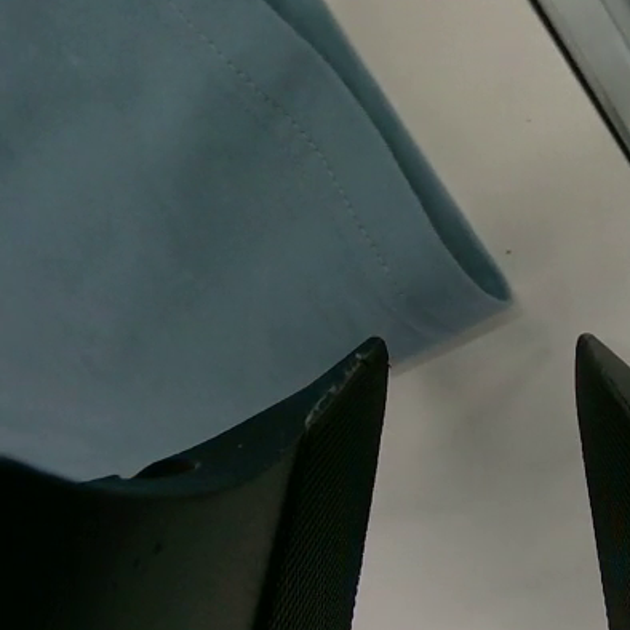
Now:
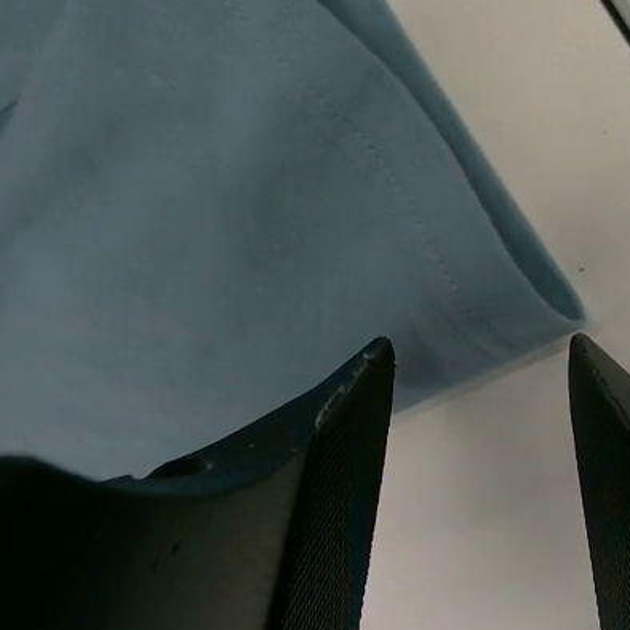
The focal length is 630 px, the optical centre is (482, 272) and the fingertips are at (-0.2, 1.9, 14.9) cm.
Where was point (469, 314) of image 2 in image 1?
[401, 296]
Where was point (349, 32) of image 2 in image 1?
[278, 16]
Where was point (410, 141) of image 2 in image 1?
[341, 126]
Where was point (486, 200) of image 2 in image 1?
[417, 185]
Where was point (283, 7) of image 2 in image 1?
out of view
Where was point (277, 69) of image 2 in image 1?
[205, 51]
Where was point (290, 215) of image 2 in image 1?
[219, 198]
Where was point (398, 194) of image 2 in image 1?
[330, 178]
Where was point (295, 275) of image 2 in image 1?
[224, 260]
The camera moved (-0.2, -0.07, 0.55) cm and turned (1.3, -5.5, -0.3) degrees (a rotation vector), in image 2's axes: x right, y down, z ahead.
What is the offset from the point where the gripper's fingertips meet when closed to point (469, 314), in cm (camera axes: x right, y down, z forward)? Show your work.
Same point in image 1: (401, 296)
Lens distortion: small
With the camera's turn undone = (401, 296) rotated by (-1.3, 5.5, 0.3) degrees = (462, 310)
Parallax in x = 462 - 469 = -7 px, too small to triangulate
Depth ≈ 16.2 cm
Right of the camera = (x - centre x) * depth / focal length = (469 - 482) * 16.2 / 630 = -0.3 cm
Down from the camera = (y - centre y) * depth / focal length = (314 - 272) * 16.2 / 630 = 1.1 cm
From the fingertips = (right, down, depth) - fingertips = (-0.3, 1.1, 16.2) - (-0.2, 1.9, 14.9) = (-0.1, -0.8, 1.3) cm
If I closed now, would that point be between the fingertips? maybe
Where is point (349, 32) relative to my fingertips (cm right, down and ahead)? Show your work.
Same point in image 1: (278, 16)
Lens distortion: small
With the camera's turn undone = (278, 16) rotated by (-1.3, 5.5, 0.3) degrees = (346, 38)
Parallax in y = 38 - 32 = 6 px, too small to triangulate
Depth ≈ 14.2 cm
Right of the camera = (x - centre x) * depth / focal length = (349 - 482) * 14.2 / 630 = -3.0 cm
Down from the camera = (y - centre y) * depth / focal length = (32 - 272) * 14.2 / 630 = -5.4 cm
From the fingertips = (right, down, depth) - fingertips = (-3.0, -5.4, 14.2) - (-0.2, 1.9, 14.9) = (-2.8, -7.3, -0.7) cm
If I closed now, would that point be between the fingertips? no
